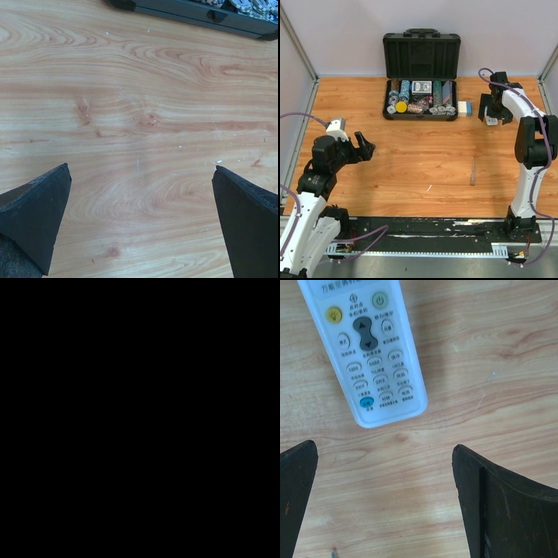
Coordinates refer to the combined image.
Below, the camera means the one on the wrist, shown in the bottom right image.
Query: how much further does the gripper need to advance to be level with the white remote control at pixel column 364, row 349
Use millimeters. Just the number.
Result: 35
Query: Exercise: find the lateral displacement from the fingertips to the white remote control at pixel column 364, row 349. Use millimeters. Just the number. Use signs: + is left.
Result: 10
